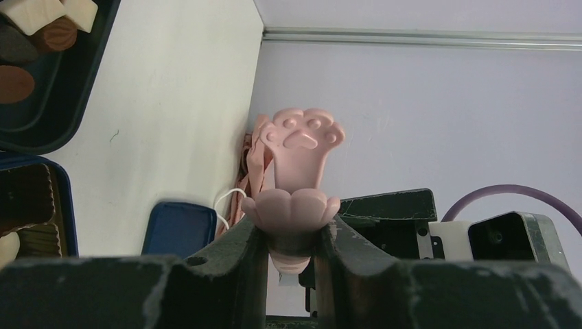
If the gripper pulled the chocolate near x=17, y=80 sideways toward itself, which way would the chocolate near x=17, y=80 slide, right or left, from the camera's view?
right
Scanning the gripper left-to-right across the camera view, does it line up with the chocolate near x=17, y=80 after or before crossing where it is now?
before
